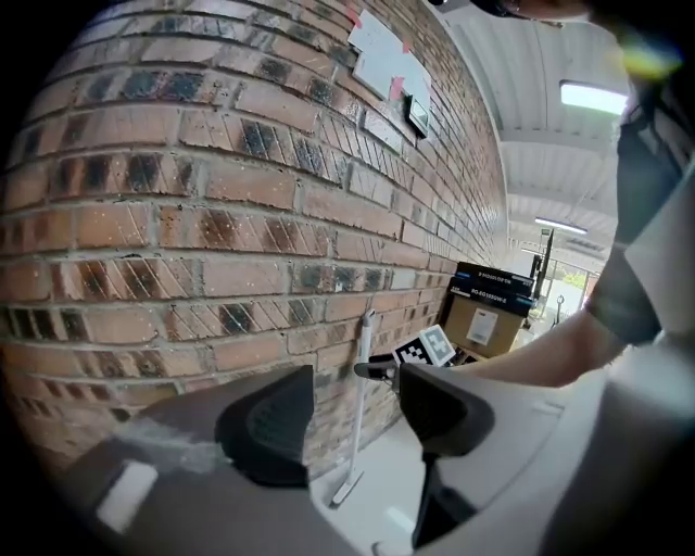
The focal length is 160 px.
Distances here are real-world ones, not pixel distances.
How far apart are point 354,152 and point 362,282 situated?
24.4cm

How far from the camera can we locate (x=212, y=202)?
5.67 inches

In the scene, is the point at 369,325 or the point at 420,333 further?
the point at 369,325

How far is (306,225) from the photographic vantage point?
0.228m

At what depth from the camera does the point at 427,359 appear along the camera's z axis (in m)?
0.235

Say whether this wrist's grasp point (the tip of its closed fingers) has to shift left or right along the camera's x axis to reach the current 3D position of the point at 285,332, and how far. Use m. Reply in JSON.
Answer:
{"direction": "left", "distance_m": 0.121}

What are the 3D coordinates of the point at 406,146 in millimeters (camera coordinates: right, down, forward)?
(123, -315, 303)

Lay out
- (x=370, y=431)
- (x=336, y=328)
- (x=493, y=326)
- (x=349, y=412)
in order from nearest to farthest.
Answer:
(x=336, y=328) < (x=349, y=412) < (x=493, y=326) < (x=370, y=431)

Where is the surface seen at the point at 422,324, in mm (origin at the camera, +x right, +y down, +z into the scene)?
(285, 168, 631)

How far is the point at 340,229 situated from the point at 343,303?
14.0 centimetres

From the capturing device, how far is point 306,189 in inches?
8.31

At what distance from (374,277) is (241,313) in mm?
259

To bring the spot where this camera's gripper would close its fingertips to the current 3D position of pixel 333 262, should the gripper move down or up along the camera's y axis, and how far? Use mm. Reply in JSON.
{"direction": "up", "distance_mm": 89}

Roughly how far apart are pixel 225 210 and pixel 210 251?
0.052 metres

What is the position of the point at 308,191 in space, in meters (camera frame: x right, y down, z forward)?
(-0.063, -0.132, 0.214)

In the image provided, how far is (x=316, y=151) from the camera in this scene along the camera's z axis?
0.199 m

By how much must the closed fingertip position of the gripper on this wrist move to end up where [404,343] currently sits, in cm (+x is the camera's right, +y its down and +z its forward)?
(7.8, 4.9, 14.9)

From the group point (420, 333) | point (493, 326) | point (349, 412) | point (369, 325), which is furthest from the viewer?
point (493, 326)

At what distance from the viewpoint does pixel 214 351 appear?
7.28 inches

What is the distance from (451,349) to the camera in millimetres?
249

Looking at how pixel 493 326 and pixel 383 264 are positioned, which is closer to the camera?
pixel 383 264

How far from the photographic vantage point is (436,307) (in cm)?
68.1

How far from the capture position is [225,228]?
0.162 m

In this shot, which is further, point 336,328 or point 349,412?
point 349,412

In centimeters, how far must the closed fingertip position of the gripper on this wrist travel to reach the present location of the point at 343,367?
31.3

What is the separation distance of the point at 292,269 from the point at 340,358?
242mm

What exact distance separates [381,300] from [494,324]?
577 mm
